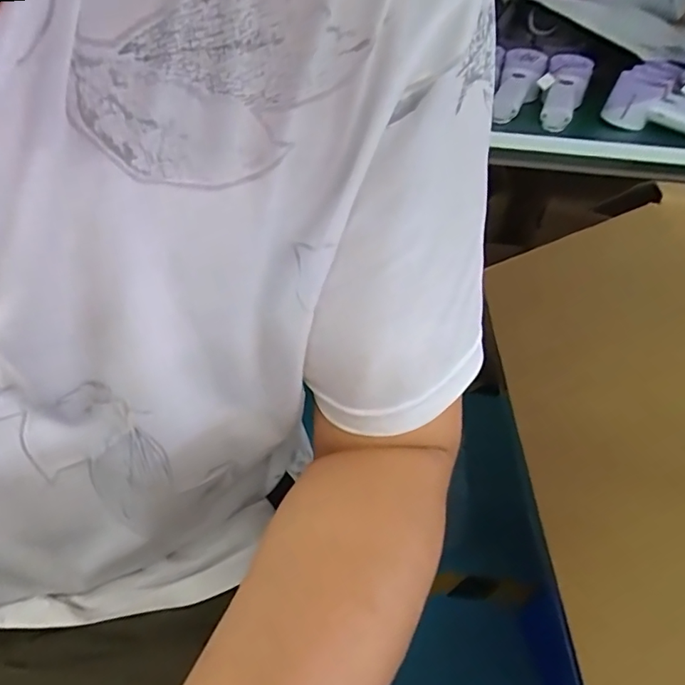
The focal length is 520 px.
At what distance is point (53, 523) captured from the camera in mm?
299

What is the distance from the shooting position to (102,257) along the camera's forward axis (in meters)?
0.21

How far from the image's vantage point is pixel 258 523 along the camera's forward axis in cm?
39.0

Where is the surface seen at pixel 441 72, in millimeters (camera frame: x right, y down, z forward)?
(36, -97, 186)

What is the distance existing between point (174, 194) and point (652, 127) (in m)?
0.76

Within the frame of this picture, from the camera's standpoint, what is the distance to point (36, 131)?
0.17 metres

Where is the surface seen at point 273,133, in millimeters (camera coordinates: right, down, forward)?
(-25, -76, 188)

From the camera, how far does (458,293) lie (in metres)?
0.25

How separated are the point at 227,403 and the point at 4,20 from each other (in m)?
0.19

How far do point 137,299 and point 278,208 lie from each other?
7.4 centimetres

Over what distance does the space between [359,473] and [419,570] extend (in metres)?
0.05

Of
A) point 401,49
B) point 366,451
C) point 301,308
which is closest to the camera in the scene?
point 401,49

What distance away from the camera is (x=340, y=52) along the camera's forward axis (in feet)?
0.59

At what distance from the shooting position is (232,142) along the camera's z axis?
18.9 centimetres

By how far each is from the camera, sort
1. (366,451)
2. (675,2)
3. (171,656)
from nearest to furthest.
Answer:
(366,451) → (171,656) → (675,2)

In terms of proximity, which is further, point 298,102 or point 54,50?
point 298,102

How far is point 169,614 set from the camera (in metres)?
0.32

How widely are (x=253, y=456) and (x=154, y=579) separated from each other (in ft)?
0.41

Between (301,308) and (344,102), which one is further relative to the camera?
(301,308)

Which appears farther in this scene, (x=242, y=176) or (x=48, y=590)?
(x=48, y=590)

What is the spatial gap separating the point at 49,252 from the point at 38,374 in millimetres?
66

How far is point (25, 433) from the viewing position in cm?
27.0

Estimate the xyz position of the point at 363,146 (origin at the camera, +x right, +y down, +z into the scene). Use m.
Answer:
(0.008, -0.073, 0.192)
